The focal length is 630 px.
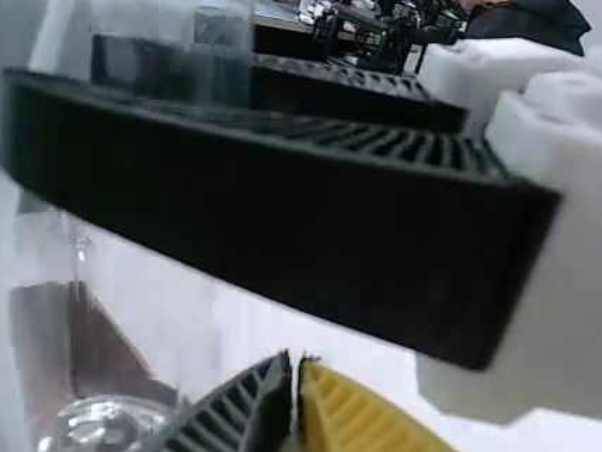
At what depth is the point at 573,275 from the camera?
0.072m

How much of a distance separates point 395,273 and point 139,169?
0.110 feet

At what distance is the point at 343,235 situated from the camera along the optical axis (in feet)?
0.246

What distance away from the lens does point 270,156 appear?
0.074 metres

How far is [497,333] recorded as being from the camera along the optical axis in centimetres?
7.5

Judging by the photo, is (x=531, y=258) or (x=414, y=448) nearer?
(x=531, y=258)

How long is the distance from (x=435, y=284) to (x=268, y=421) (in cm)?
4.8

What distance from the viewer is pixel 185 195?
0.078 metres

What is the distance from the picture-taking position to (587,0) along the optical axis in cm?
225.2

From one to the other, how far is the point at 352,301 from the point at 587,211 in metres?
0.029

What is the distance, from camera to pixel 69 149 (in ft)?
0.268

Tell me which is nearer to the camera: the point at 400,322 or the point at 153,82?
the point at 400,322

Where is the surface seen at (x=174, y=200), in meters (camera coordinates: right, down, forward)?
(-0.015, -0.003, 0.079)

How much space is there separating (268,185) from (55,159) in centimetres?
2.9

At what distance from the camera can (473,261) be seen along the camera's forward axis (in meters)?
0.073

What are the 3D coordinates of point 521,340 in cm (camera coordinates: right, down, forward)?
(2.7, 1.4, 7.6)

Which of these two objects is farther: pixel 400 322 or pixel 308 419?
pixel 308 419

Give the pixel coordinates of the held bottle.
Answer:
(73, 320)
